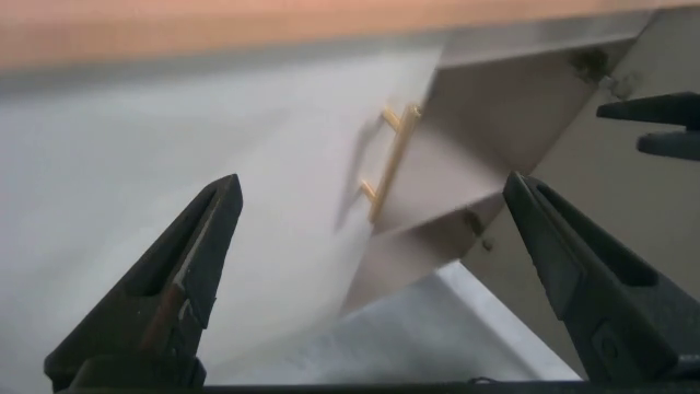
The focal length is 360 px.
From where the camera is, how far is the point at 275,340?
638mm

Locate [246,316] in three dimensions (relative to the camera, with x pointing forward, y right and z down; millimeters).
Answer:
(482, -142, 157)

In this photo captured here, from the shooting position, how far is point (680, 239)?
18.66 inches

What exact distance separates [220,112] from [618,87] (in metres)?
0.548

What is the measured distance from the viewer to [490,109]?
687mm

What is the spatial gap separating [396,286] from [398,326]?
0.514 ft

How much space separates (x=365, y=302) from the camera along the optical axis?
726mm

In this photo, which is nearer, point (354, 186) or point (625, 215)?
point (354, 186)

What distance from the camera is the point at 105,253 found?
0.253m

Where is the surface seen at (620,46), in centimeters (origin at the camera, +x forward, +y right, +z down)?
(47.7, 36.7, -21.1)

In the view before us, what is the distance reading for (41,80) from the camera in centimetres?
15.1

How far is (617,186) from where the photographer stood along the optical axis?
529 millimetres

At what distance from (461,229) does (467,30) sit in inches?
24.84

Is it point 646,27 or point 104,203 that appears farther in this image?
point 646,27

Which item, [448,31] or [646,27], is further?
[646,27]

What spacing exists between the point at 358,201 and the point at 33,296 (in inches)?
11.24

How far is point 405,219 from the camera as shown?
0.558 metres

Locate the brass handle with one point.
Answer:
(397,160)
